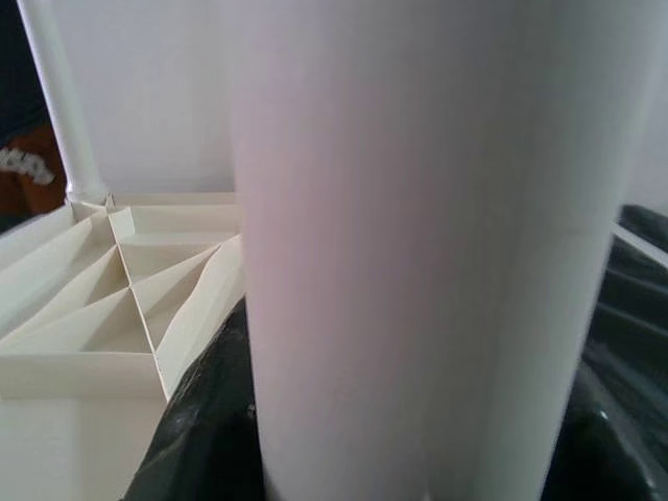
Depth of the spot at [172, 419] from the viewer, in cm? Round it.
6 centimeters
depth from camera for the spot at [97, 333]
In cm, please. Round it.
30 centimeters
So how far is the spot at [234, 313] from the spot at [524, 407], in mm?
51 millimeters
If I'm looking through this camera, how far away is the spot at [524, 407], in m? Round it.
0.06 meters
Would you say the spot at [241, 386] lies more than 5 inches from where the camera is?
No
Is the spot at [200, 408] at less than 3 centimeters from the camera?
No
